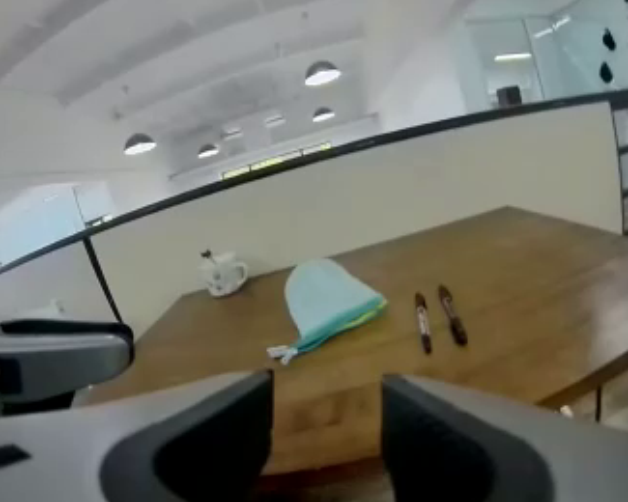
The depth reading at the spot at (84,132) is 407.0 centimeters.
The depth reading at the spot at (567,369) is 21.8 centimeters.
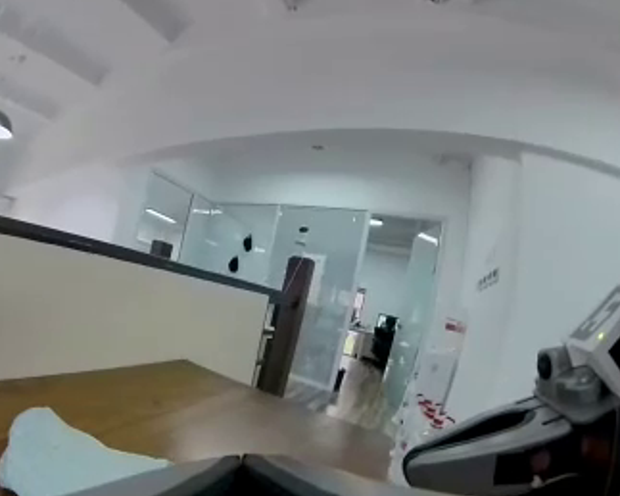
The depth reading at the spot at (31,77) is 261.4 centimeters.
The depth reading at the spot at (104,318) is 50.1 centimeters.
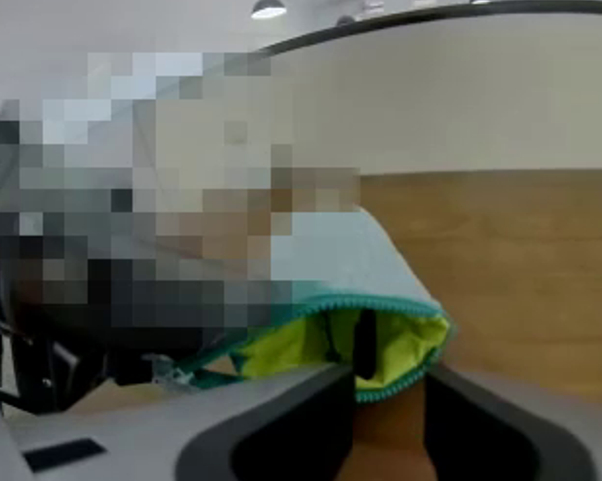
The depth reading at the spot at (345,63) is 45.1 centimeters.
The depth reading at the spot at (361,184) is 50.7 centimeters.
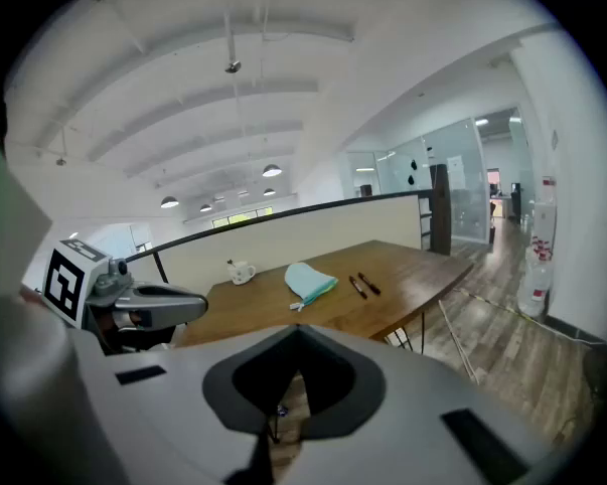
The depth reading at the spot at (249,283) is 66.9 centimeters.
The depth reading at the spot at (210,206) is 491.0 centimeters.
